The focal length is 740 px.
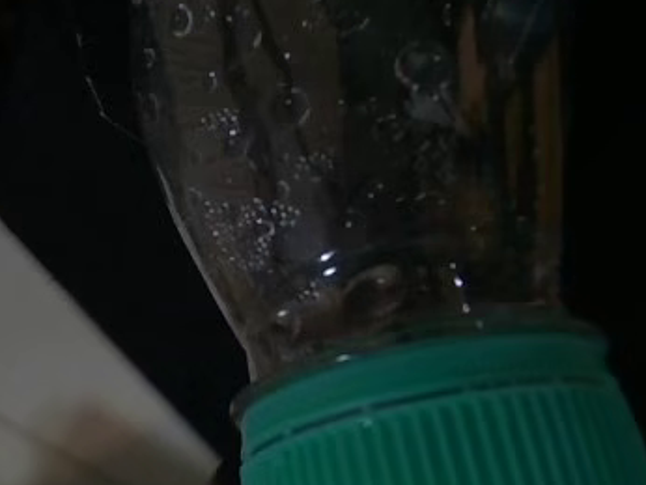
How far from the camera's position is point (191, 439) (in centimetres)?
81.6

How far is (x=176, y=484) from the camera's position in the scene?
2.720 feet

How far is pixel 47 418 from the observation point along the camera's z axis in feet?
2.70

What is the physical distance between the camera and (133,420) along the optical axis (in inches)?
32.15

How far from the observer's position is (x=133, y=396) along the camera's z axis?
81.0cm

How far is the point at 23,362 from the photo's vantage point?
813 mm

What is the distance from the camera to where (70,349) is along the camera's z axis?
0.81m
